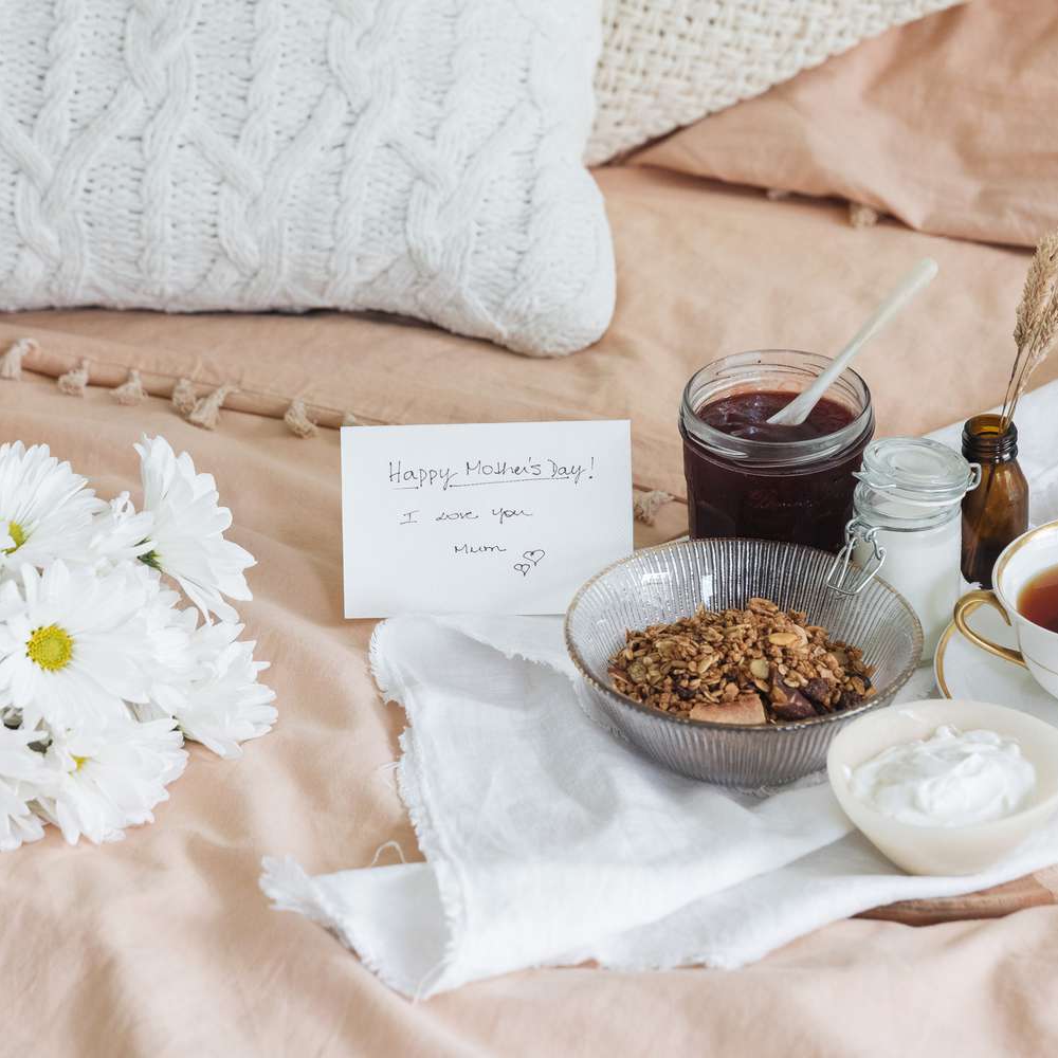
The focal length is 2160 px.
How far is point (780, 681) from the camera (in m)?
0.844
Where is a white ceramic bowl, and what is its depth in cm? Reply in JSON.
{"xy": [953, 838], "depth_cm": 77.9}
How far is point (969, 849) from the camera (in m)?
0.785
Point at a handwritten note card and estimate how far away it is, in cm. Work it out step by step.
Position in the image: (481, 514)
Opposite edges: (345, 536), (627, 492)
Size in the image = sqrt((627 - 345)^2 + (536 - 492)^2) = 285 px
Physical size ≈ 12.9 cm
Distance = focal length * physical size / size in the image = 2160 * 12.9 / 285 = 97.8 cm
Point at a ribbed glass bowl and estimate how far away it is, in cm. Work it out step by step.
Position in the image: (732, 587)
Opposite edges: (564, 638), (919, 657)
Size in the image = sqrt((919 - 564)^2 + (657 - 638)^2) = 356 px
Physical size ≈ 14.9 cm
Distance = focal length * physical size / size in the image = 2160 * 14.9 / 356 = 90.4 cm
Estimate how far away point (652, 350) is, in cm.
113.1
